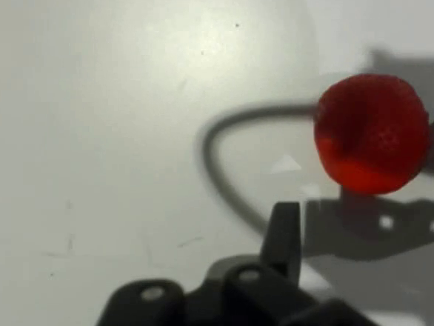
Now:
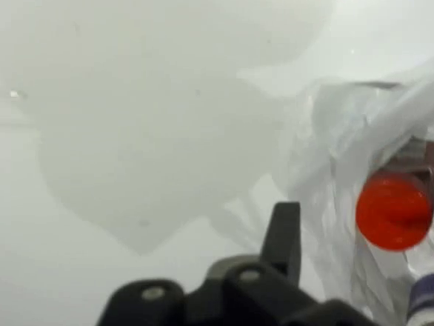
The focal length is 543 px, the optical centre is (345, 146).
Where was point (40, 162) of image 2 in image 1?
out of view
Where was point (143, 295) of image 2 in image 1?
on the gripper
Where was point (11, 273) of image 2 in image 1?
out of view
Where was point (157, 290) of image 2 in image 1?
on the gripper
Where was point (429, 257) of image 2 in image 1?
out of view
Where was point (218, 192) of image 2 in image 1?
out of view
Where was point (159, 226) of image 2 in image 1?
out of view
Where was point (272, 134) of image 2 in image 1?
out of view
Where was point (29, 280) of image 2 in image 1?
out of view
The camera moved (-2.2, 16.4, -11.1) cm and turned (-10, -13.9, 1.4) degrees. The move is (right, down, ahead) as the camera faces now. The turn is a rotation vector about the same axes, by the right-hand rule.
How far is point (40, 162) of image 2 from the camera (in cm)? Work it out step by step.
Match in image 1: out of view, so can't triangulate
Depth ≈ 48.2 cm
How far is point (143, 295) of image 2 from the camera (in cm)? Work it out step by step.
Match in image 1: it moves with the camera, so can't triangulate
Depth ≈ 10.5 cm
